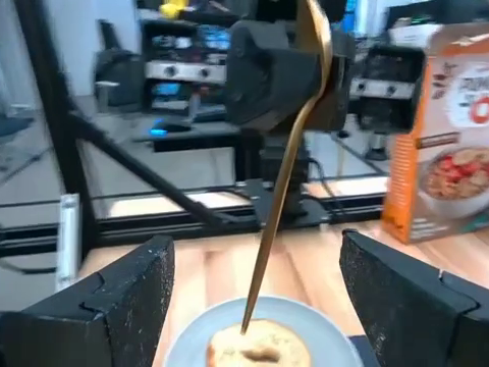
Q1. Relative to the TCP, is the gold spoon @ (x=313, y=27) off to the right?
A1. yes

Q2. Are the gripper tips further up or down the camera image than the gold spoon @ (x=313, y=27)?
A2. down

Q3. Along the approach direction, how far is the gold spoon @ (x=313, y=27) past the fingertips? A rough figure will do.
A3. ~6 centimetres

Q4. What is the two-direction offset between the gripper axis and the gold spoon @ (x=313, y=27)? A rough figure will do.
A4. 2 centimetres to the right, then 7 centimetres up

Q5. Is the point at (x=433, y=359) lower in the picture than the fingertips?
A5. yes

